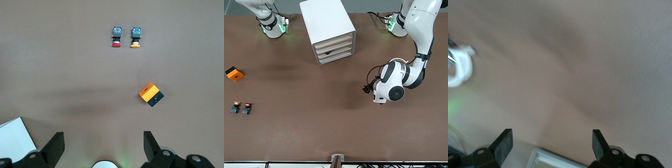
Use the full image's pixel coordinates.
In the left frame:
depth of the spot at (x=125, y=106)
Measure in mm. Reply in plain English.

Looks like 645mm.

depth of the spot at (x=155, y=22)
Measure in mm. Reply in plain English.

Looks like 578mm.

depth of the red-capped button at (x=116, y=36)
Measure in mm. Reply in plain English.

Looks like 567mm.

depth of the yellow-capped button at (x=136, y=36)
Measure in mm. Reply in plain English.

Looks like 563mm.

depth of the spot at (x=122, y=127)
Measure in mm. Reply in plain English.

Looks like 663mm.

